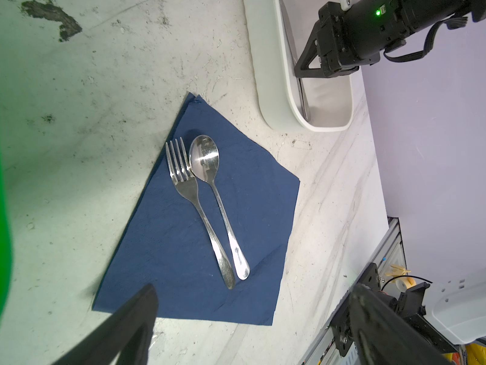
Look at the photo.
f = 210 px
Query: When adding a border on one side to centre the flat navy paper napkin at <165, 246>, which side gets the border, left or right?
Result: left
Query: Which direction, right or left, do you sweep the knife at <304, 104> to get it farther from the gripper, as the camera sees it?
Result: right
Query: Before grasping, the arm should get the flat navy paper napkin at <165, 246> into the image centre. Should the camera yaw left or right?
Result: left
